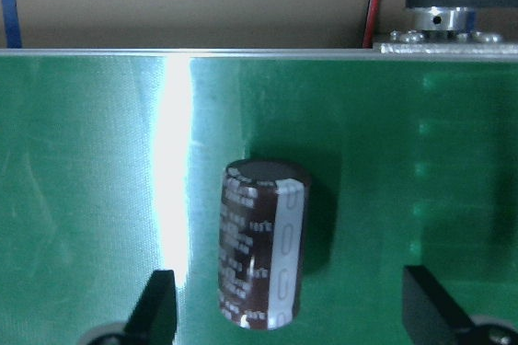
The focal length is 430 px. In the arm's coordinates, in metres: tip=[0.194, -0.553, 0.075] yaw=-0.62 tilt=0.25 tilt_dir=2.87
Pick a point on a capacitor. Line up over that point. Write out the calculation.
Capacitor: pixel (264, 202)
Going straight down, the gripper lands at: (287, 281)
Gap right in the picture ≈ -0.005 m
Gap up in the picture ≈ 0.037 m
Picture right, in the arm's axes = (cos(yaw), sin(yaw)) = (cos(-0.62), sin(-0.62)) = (0.814, -0.581)
Picture up, in the arm's axes = (-sin(yaw), cos(yaw)) = (0.581, 0.814)
Move = gap right * picture right + gap up * picture up = -0.005 * (0.814, -0.581) + 0.037 * (0.581, 0.814) = (0.017, 0.033) m
Goal = tip + move = (0.194, -0.553) + (0.017, 0.033) = (0.211, -0.520) m
Distance to move = sqrt(0.017^2 + 0.033^2) = 0.037 m
Already lined up (within 0.02 m)? 0.037 >= 0.02, so no
